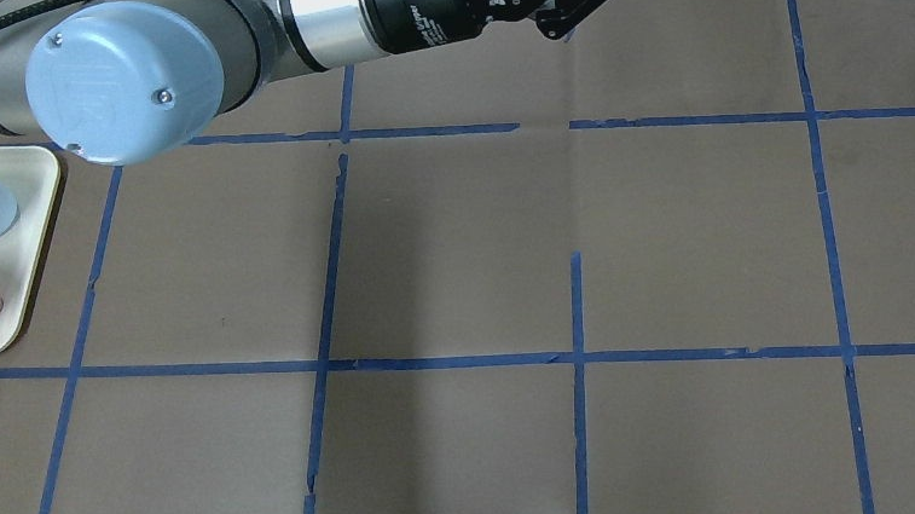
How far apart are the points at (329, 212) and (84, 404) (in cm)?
28.4
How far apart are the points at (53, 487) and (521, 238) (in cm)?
47.7
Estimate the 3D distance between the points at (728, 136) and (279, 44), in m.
0.502
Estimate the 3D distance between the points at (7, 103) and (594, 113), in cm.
56.5
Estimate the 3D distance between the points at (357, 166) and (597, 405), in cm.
34.3
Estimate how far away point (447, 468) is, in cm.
74.9
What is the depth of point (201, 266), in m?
0.837
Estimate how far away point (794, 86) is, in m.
0.891
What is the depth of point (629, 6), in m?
0.942
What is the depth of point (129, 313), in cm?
82.8
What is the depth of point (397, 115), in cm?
90.2
